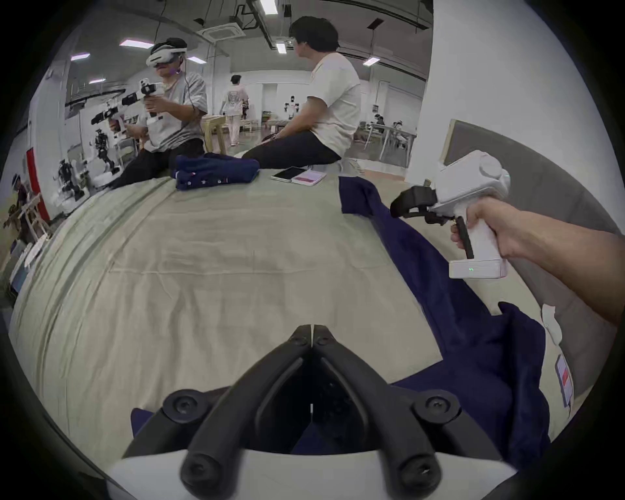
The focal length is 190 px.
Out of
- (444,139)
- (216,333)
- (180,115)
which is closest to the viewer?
(216,333)

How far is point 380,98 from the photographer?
5895 mm

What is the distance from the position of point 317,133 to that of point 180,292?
2.663 feet

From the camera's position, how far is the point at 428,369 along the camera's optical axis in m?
0.171

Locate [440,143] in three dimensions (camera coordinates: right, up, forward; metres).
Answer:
(0.745, 0.629, 0.792)

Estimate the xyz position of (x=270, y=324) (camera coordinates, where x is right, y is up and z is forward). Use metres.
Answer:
(-0.052, -0.090, 0.211)

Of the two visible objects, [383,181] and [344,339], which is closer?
[344,339]

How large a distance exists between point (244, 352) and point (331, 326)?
109mm

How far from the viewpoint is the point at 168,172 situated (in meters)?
0.798

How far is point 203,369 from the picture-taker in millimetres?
154

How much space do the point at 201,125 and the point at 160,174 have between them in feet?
1.241

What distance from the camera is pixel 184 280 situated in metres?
0.239

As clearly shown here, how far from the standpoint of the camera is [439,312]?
0.740 ft

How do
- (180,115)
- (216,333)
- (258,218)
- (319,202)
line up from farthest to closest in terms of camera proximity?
(180,115)
(319,202)
(258,218)
(216,333)

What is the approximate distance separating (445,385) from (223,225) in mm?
456

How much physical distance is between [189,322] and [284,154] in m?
0.724

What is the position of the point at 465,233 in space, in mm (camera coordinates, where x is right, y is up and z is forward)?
(221, 24, 209)

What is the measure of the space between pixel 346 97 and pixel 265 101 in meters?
8.065

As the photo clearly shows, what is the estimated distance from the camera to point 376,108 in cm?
622.4

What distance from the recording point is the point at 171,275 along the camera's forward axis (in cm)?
24.0

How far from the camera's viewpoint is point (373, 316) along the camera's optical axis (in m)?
0.232

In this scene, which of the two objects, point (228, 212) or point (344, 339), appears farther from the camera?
point (228, 212)

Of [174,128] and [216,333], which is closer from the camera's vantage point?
[216,333]
